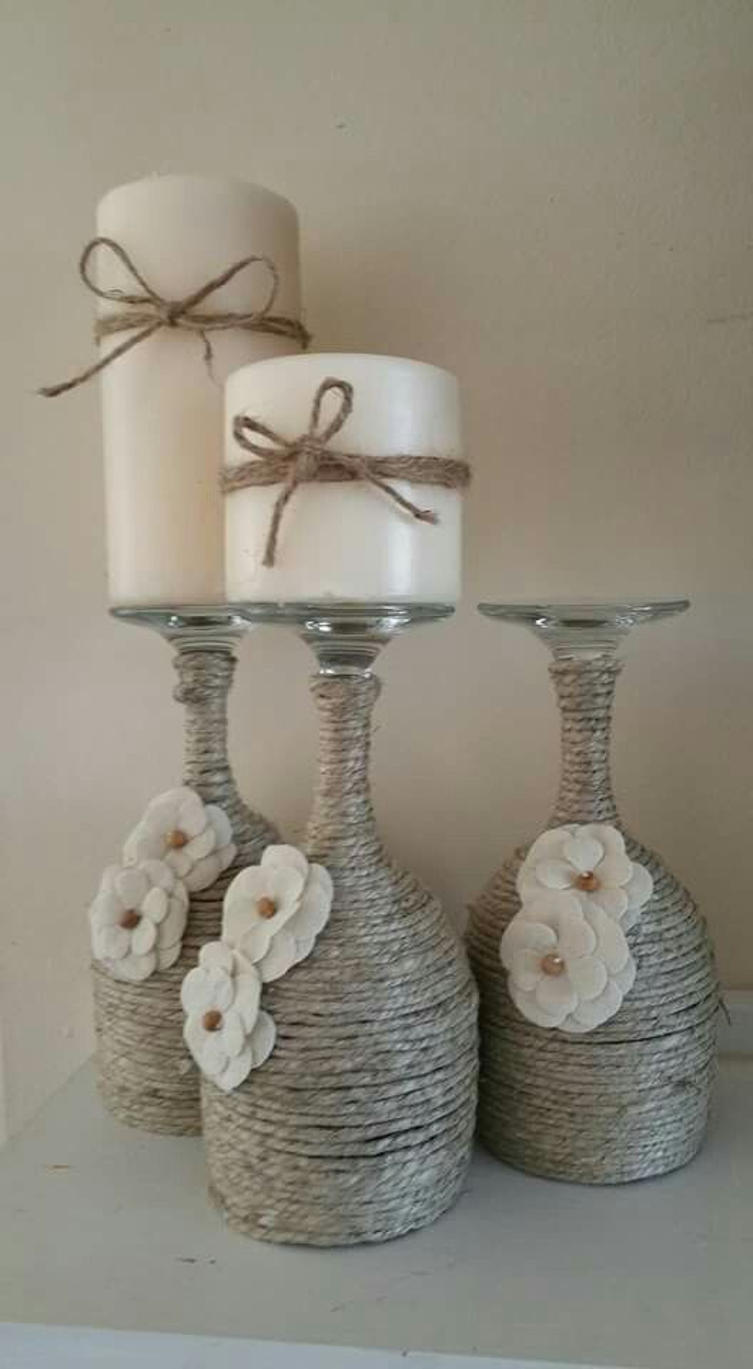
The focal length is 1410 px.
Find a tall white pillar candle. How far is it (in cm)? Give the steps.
Pixel: (180, 377)
Edge pixels: (154, 603), (206, 180)
Size in pixels = sqrt((206 - 154)^2 + (603 - 180)^2) = 426 px
Actual size ≈ 15.2 cm
Depth = focal length * actual size / size in pixels = 1410 * 15.2 / 426 = 50.3 cm
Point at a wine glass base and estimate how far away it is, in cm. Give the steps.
Pixel: (584, 621)
Edge pixels: (479, 612), (683, 612)
Size in pixels = 683 - 479 = 204 px
Actual size ≈ 7.0 cm
Depth = focal length * actual size / size in pixels = 1410 * 7.0 / 204 = 48.4 cm
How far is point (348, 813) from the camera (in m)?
0.474
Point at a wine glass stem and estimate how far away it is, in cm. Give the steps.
Pixel: (344, 770)
Edge pixels: (341, 864), (345, 675)
Size in pixels = sqrt((345 - 341)^2 + (864 - 675)^2) = 189 px
Actual size ≈ 6.4 cm
Depth = focal length * actual size / size in pixels = 1410 * 6.4 / 189 = 47.7 cm
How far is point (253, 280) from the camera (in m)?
0.500
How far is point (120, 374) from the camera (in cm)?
50.8
